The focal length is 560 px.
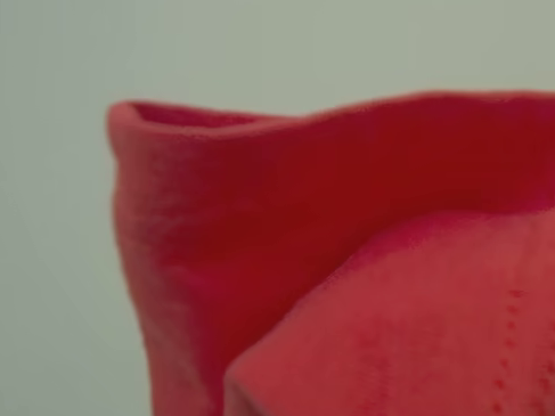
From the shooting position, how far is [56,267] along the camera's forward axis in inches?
19.52

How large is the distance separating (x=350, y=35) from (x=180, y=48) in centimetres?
13.3

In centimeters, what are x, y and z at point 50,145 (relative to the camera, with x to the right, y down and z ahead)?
(-16.6, -4.7, 47.2)

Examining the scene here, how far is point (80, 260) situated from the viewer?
0.491 metres

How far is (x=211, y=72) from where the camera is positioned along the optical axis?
18.20 inches

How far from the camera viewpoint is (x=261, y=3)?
46.1 cm

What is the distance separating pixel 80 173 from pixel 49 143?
0.102ft

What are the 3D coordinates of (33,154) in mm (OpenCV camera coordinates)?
(-180, -41, 476)

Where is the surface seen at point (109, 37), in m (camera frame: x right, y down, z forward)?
(-0.125, -0.133, 0.477)

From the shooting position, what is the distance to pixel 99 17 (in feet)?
1.569

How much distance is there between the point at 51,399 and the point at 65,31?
0.304 metres

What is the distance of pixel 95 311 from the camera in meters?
0.500

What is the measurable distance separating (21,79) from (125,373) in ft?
0.808

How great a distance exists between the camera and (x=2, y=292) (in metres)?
0.509

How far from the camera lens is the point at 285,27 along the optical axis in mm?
459

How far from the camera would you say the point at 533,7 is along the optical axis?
420 mm

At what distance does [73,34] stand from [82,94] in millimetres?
50

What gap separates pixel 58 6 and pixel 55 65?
48 millimetres
